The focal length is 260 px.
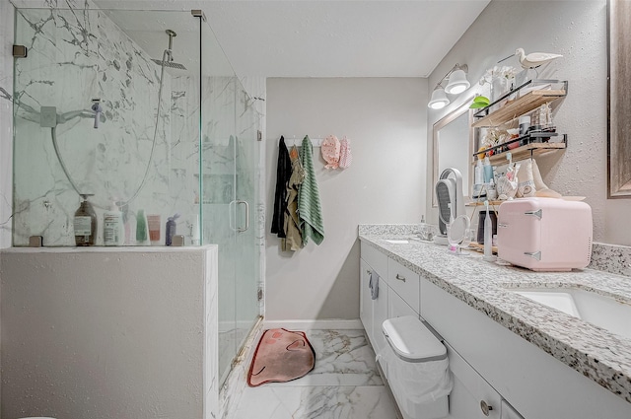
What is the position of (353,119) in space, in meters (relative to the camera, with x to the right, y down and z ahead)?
(0.36, -0.84, 2.39)

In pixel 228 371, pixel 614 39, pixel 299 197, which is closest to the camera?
pixel 614 39

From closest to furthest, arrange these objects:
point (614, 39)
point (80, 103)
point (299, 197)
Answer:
point (614, 39), point (80, 103), point (299, 197)

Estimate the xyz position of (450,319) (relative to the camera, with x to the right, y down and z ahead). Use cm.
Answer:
(42, 34, 80)

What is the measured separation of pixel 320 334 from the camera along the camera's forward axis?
2.26 meters

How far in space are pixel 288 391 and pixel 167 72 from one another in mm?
1880

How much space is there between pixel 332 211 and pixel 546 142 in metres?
1.56

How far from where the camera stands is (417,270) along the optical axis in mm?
1014

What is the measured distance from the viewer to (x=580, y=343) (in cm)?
42

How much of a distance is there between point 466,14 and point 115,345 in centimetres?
256

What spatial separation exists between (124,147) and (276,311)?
1812mm

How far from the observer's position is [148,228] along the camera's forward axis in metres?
1.07

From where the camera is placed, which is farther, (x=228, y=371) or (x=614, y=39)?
(x=228, y=371)

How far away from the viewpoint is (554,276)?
855mm

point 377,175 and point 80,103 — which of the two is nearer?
point 80,103

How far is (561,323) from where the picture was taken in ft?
1.61

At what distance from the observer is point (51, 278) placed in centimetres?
99

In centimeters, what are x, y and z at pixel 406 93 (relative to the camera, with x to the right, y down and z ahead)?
(85, -109, 239)

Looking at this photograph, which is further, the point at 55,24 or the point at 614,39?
the point at 55,24

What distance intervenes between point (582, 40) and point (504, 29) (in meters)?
0.54

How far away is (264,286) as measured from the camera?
238 cm

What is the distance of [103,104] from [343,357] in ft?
6.82

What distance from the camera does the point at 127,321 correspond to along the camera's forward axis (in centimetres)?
99
